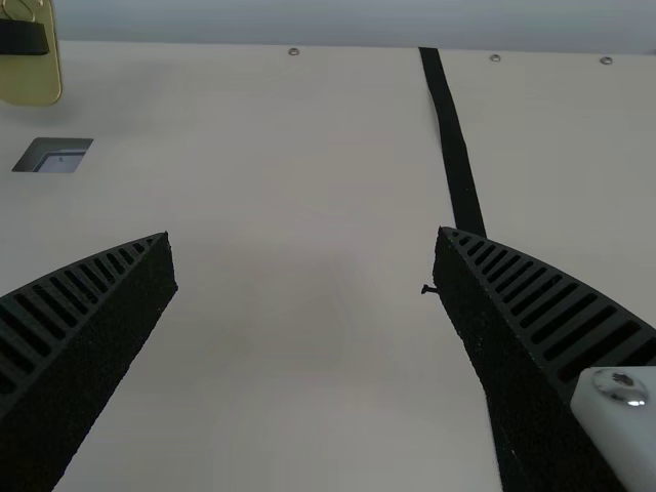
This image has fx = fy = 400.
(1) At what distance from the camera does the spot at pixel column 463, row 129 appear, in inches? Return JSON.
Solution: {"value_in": 16.7}
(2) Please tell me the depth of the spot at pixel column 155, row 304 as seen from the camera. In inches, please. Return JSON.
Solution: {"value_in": 4.3}
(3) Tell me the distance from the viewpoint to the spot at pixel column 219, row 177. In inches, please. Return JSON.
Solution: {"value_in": 15.0}
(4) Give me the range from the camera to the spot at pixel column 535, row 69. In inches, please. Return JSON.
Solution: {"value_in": 19.5}
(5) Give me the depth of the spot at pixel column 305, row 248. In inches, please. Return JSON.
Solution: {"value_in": 13.1}
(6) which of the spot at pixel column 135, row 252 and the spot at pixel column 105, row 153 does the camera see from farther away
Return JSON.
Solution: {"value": "spot at pixel column 105, row 153"}
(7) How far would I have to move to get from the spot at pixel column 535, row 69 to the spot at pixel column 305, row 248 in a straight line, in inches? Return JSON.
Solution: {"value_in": 15.3}
